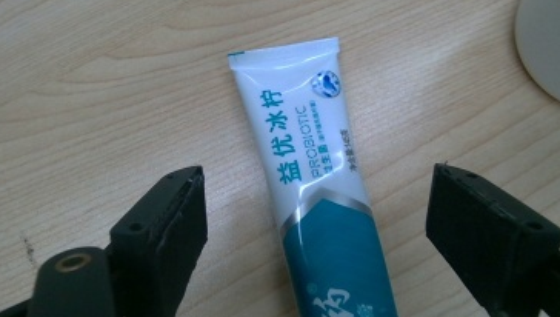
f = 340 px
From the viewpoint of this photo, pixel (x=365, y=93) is 14.4 cm away.
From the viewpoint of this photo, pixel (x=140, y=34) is 15.2 cm away.
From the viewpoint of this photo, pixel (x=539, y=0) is 12.9 cm away.
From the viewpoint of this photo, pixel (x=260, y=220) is 13.6 cm away.
